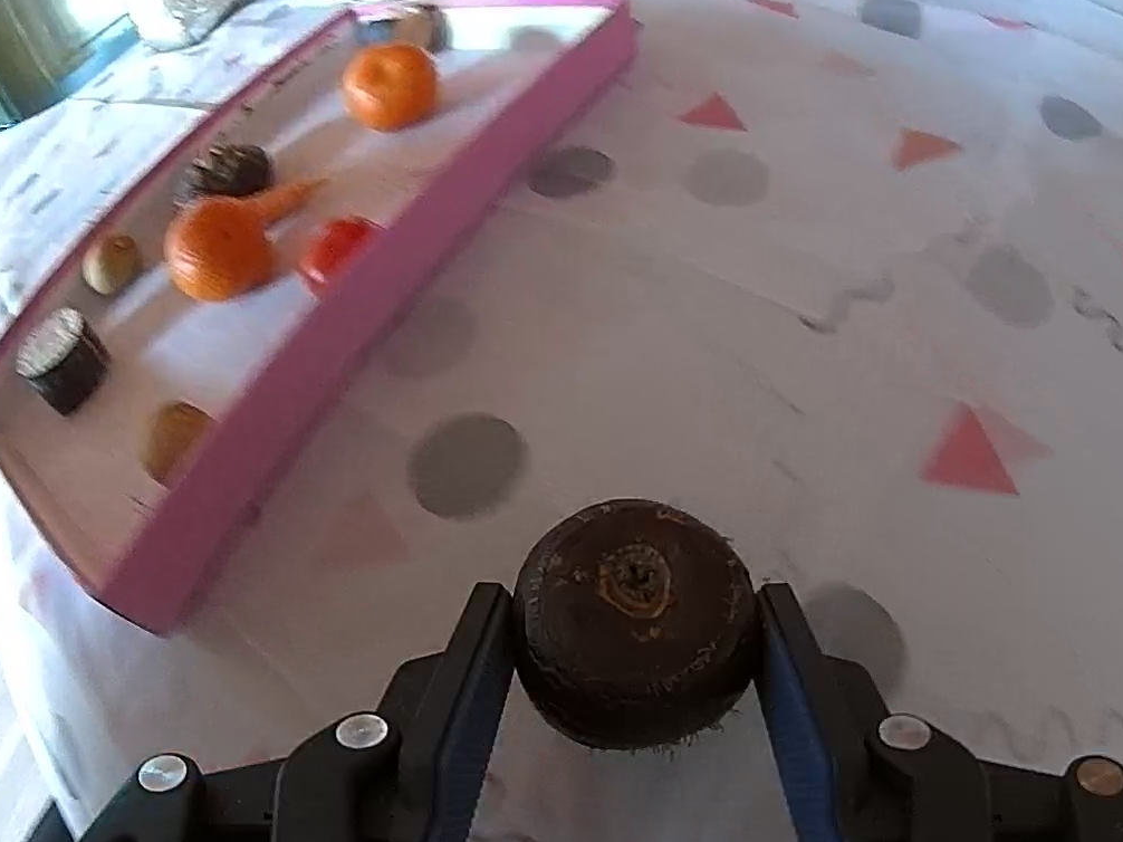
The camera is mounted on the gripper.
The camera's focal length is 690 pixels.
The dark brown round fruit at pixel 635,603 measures 4 centimetres across.
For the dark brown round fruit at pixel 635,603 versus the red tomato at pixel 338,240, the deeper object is the red tomato.
